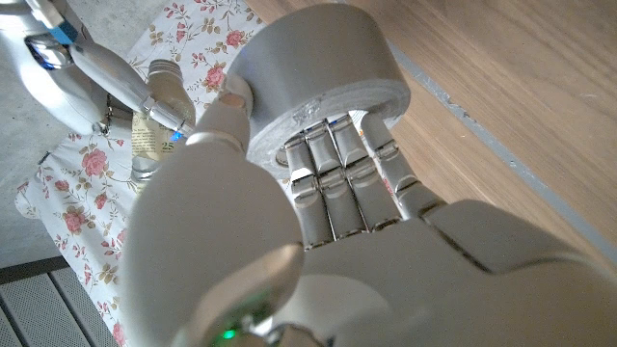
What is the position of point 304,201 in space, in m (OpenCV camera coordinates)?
(-0.002, 0.009, 0.111)

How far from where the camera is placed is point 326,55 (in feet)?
0.324

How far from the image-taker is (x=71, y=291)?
42.91 inches

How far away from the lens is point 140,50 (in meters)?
0.623

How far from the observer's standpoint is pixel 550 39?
153mm

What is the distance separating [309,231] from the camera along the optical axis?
0.104 metres

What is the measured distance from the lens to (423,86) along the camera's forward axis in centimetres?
27.6

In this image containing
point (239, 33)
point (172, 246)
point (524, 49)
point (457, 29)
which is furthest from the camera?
point (239, 33)

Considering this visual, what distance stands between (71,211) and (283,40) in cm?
81.9

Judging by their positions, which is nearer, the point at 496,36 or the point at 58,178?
the point at 496,36

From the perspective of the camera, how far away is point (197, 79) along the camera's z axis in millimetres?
576

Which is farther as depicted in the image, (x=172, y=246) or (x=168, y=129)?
(x=168, y=129)

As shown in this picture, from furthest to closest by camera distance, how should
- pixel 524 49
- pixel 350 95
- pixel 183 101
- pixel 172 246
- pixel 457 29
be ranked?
1. pixel 183 101
2. pixel 457 29
3. pixel 524 49
4. pixel 350 95
5. pixel 172 246

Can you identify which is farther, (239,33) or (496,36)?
(239,33)

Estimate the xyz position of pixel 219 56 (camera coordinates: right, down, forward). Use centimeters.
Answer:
(-24.1, -31.5, 57.6)

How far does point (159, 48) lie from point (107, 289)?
2.019 feet

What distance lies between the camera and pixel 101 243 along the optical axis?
56.8cm

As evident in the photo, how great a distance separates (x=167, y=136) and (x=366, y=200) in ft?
0.785

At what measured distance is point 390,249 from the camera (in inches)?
2.41

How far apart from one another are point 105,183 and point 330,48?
0.751 meters

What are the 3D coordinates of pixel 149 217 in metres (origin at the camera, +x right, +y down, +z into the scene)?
(-0.037, 0.007, 0.049)

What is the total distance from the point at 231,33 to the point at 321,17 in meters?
0.608

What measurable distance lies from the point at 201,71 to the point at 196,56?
48 millimetres
